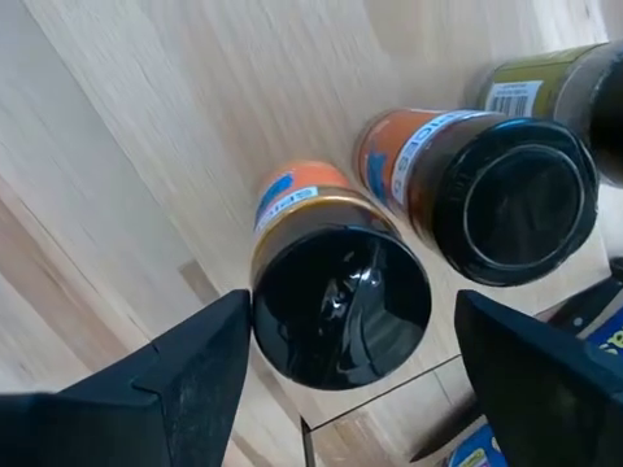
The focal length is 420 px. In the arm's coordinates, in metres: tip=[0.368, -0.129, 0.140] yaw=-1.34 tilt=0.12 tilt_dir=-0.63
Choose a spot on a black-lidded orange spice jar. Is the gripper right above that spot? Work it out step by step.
Black-lidded orange spice jar: pixel (338, 274)
Where the gripper would land: (356, 306)
Offset right in the image ≈ -0.006 m
Offset up in the image ≈ 0.013 m
Image right, in the arm's axes = (cos(yaw), sin(yaw)) = (cos(-1.34), sin(-1.34)) = (0.229, -0.973)
Image up, in the arm's axes = (-sin(yaw), cos(yaw)) = (0.973, 0.229)
Move = offset right × image right + offset up × image up = -0.006 × (0.229, -0.973) + 0.013 × (0.973, 0.229) = (0.011, 0.009) m
Goal = tip + move = (0.368, -0.129) + (0.011, 0.009) = (0.379, -0.120) m
Length of the move = √(0.011² + 0.009²) = 0.014 m
Lined up (within 0.02 m)? 0.014 < 0.02, so yes
